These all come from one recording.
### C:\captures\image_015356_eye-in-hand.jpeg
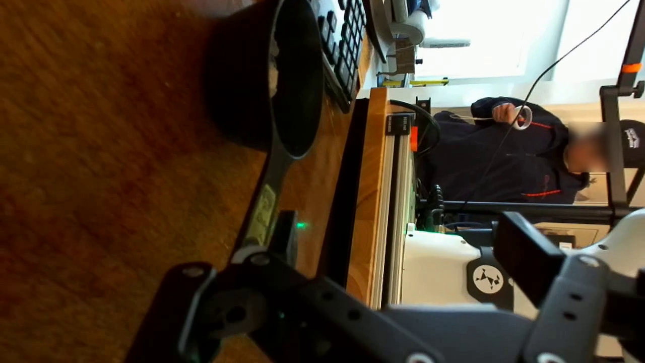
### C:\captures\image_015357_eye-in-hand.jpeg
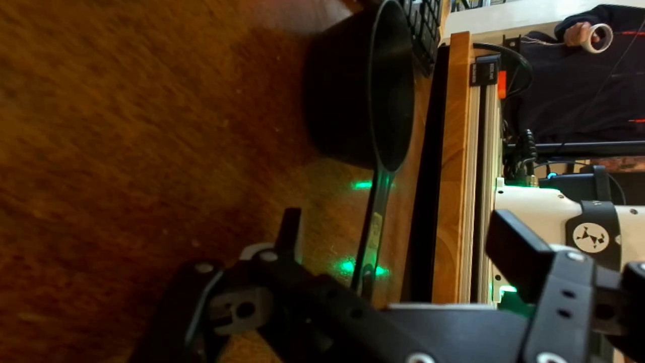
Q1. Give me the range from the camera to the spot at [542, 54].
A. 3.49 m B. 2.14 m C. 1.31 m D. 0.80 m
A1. C

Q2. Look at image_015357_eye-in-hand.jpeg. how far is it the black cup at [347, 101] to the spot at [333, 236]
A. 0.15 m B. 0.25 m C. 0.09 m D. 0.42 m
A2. C

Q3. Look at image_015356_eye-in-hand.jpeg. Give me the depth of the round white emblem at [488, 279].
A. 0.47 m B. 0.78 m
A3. A

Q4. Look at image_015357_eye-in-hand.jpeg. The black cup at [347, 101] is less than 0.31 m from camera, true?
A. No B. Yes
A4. B

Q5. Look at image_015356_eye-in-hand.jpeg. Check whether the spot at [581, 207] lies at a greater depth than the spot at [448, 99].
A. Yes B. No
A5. B

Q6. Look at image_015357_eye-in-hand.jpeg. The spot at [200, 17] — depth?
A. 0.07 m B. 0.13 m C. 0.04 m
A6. B

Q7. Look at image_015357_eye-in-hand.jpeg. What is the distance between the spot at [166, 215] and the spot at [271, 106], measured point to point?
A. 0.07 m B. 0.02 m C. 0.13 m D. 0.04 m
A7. A

